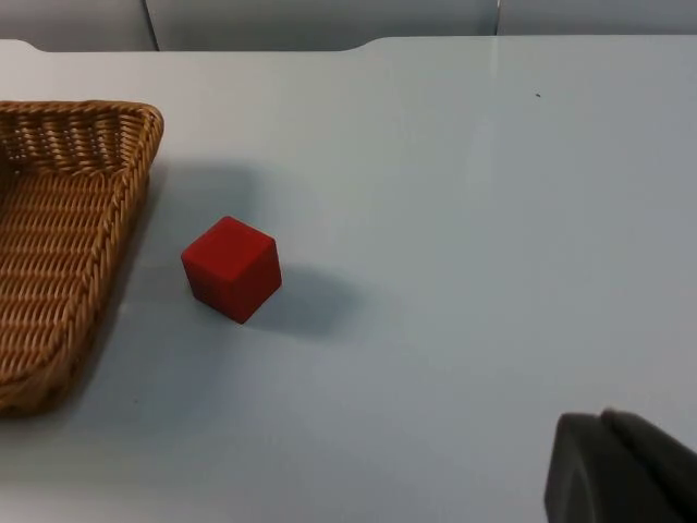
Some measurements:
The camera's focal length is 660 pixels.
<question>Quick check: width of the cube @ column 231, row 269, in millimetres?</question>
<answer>approximately 73 mm</answer>
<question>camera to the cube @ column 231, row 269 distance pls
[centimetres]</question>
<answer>approximately 46.2 cm</answer>
